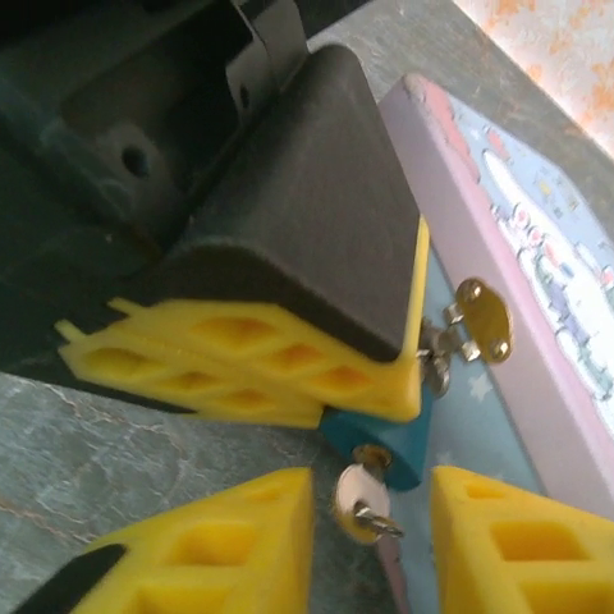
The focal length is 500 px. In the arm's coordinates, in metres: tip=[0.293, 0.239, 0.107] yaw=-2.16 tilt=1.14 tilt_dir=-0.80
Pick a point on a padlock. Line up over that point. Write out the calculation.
Padlock: at (390, 450)
Spot straight below the gripper: (370, 493)
Offset right in the picture ≈ 0.004 m
Offset up in the picture ≈ 0.008 m
Picture right, in the arm's axes = (cos(yaw), sin(yaw)) = (cos(-2.16), sin(-2.16)) = (-0.556, -0.831)
Picture up, in the arm's axes = (-sin(yaw), cos(yaw)) = (0.831, -0.556)
Move = offset right × picture right + offset up × picture up = 0.004 × (-0.556, -0.831) + 0.008 × (0.831, -0.556) = (0.004, -0.008) m
New position = tip + move = (0.293, 0.239) + (0.004, -0.008) = (0.297, 0.231) m
Distance to move = √(0.004² + (-0.008)²) = 0.009 m
Already lined up (within 0.02 m)? 0.009 < 0.02, so yes
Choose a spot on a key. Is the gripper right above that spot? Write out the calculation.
Key: at (356, 493)
Spot straight below the gripper: (370, 493)
Offset right in the picture ≈ -0.002 m
Offset up in the picture ≈ 0.000 m
Picture right, in the arm's axes = (cos(yaw), sin(yaw)) = (cos(-2.16), sin(-2.16)) = (-0.556, -0.831)
Picture up, in the arm's axes = (-sin(yaw), cos(yaw)) = (0.831, -0.556)
Move = offset right × picture right + offset up × picture up = -0.002 × (-0.556, -0.831) + 0.000 × (0.831, -0.556) = (0.001, 0.002) m
New position = tip + move = (0.293, 0.239) + (0.001, 0.002) = (0.294, 0.241) m
Distance to move = √(0.001² + 0.002²) = 0.002 m
Lined up (within 0.02 m)? 0.002 < 0.02, so yes
